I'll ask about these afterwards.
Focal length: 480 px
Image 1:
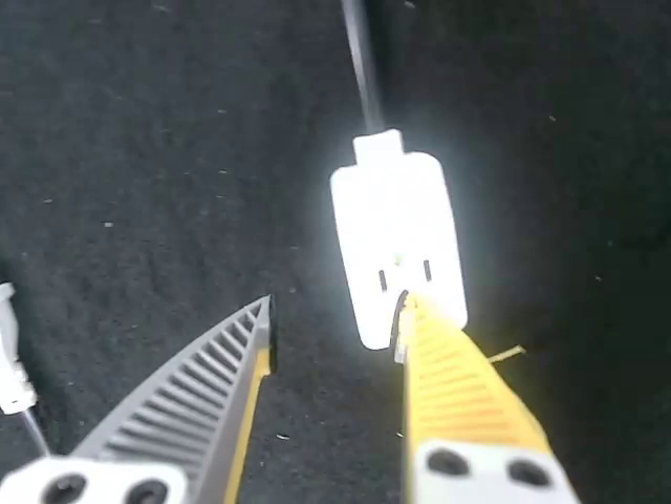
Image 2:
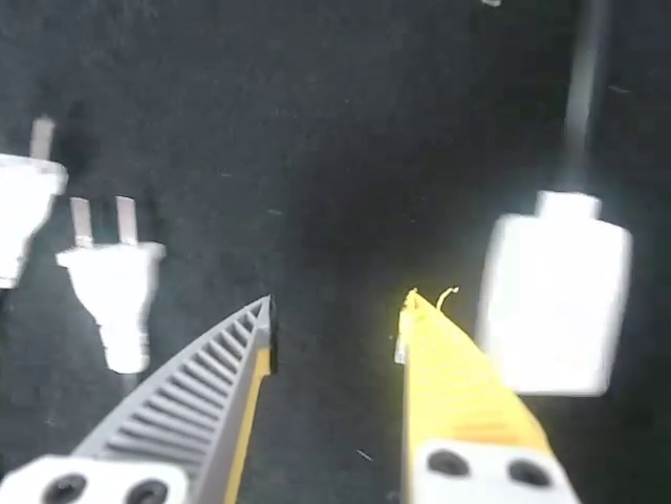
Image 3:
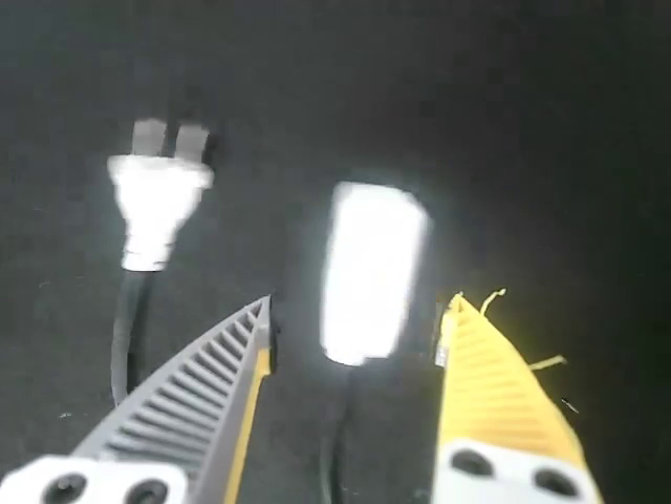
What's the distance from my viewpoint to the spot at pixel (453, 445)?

Close to 0.077 m.

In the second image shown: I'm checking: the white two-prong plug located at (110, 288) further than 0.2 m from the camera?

no

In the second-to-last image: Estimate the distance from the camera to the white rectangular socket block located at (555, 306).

Around 0.122 m.

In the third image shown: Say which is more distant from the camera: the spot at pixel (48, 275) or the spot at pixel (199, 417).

The spot at pixel (48, 275) is the more distant one.

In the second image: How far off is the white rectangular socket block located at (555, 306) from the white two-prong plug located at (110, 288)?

I'd say 0.119 m.

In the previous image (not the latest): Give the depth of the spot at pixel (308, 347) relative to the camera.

Maybe 0.149 m.

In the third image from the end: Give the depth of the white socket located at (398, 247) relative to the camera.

About 0.133 m.

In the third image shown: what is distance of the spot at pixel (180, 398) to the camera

The spot at pixel (180, 398) sits about 0.091 m away.

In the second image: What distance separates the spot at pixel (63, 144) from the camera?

That's 0.140 m.

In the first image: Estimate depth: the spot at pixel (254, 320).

About 0.115 m from the camera.

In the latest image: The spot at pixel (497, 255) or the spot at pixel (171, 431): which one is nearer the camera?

I'd say the spot at pixel (171, 431).

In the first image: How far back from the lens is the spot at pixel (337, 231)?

0.143 m, roughly.

